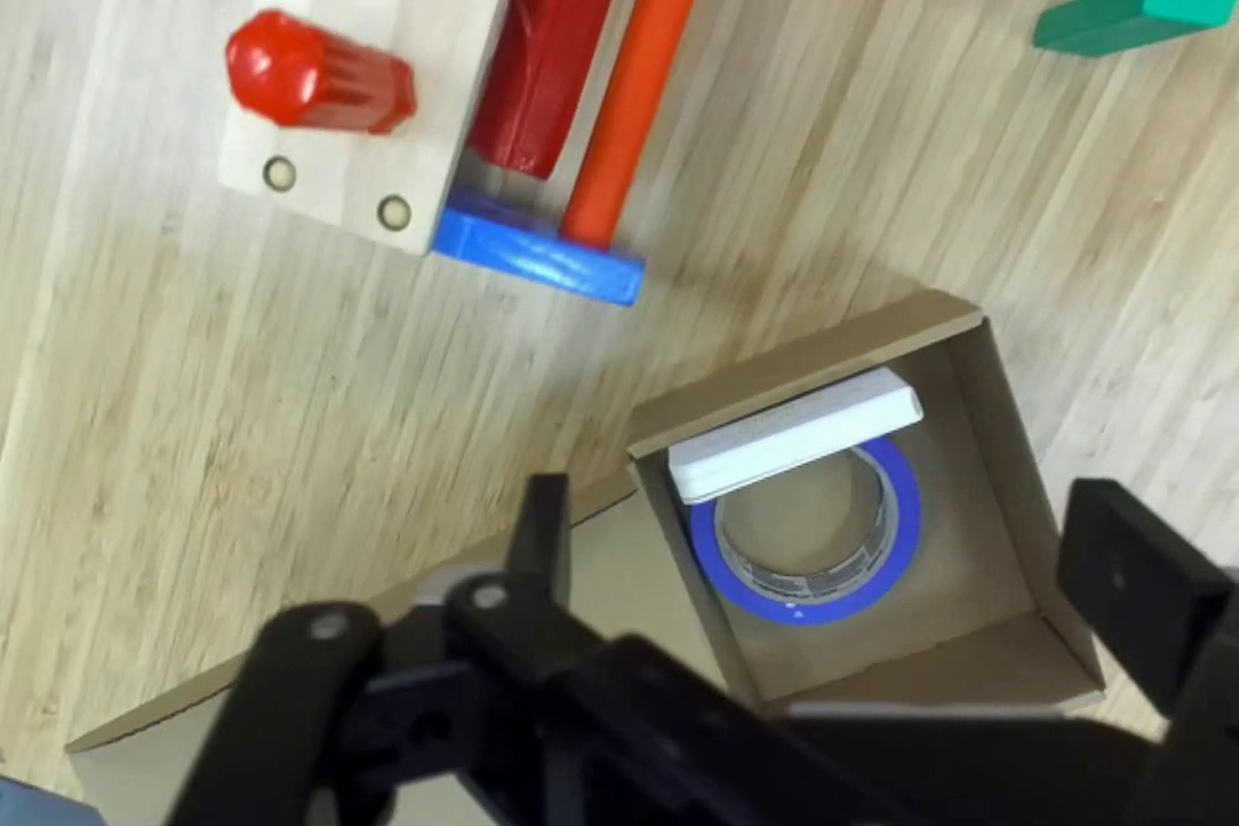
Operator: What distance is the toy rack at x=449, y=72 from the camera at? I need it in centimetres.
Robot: Maybe 27.8 centimetres.
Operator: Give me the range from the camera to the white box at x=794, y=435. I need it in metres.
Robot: Somewhere near 0.329 metres.
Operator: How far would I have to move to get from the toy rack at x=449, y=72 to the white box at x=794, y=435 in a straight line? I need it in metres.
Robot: Just about 0.169 metres.
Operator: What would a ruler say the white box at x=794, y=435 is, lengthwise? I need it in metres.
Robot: It's 0.092 metres long.
